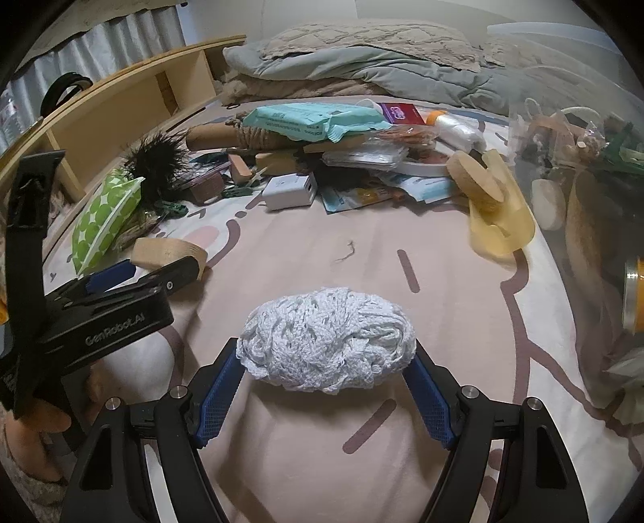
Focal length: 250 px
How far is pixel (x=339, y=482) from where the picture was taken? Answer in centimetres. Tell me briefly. Pixel (x=339, y=482) has a depth from the camera of 9 centimetres.
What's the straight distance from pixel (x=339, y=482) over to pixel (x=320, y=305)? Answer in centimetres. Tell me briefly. Pixel (x=339, y=482) and pixel (x=320, y=305) are 9 centimetres apart.
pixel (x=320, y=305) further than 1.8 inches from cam yes
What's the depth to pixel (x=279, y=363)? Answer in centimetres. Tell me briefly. Pixel (x=279, y=363) sits 9 centimetres from the camera.
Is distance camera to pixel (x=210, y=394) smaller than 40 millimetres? no
